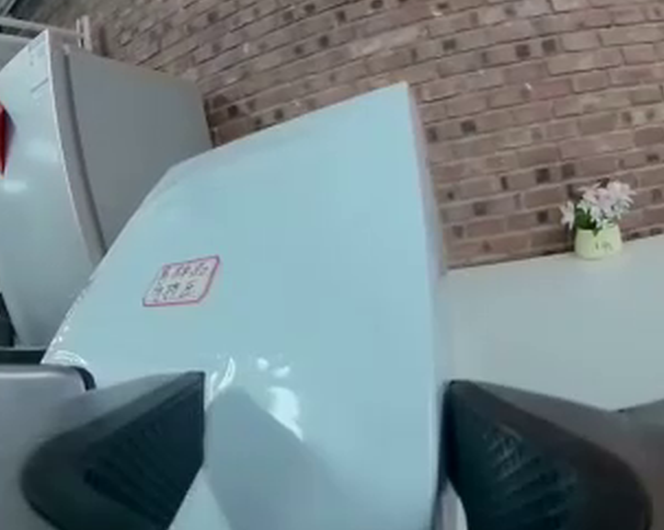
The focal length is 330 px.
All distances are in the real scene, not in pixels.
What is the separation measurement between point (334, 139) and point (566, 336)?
0.594 metres

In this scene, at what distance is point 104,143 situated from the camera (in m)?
0.588

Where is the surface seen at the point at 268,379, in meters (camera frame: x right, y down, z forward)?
(-0.020, 0.037, 0.103)

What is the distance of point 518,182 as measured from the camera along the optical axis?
2.712 ft

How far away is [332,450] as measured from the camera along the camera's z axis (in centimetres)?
8.5

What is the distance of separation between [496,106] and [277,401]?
944 mm

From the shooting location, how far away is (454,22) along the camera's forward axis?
2.387 ft

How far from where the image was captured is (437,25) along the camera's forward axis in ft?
2.434

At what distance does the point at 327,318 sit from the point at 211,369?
0.045 m

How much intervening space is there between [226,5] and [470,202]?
1.010 metres

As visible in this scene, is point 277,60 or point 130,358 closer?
point 130,358

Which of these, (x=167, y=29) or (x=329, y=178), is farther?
(x=167, y=29)

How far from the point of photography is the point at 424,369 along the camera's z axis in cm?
8.8

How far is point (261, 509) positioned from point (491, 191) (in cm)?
94.2

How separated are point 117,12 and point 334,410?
1648mm

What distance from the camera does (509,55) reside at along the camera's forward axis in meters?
0.719

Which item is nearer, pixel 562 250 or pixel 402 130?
pixel 402 130

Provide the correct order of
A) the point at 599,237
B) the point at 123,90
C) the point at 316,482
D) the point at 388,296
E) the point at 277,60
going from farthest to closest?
the point at 277,60 > the point at 599,237 > the point at 123,90 > the point at 388,296 > the point at 316,482

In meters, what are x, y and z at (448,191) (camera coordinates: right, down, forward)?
(0.330, -0.203, 0.890)

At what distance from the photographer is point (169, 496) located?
74 millimetres

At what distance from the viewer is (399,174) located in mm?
123

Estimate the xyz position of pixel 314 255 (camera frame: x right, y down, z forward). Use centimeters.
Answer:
(-0.6, -0.3, 11.8)

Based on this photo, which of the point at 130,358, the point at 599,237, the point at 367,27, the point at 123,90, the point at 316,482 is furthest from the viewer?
the point at 367,27
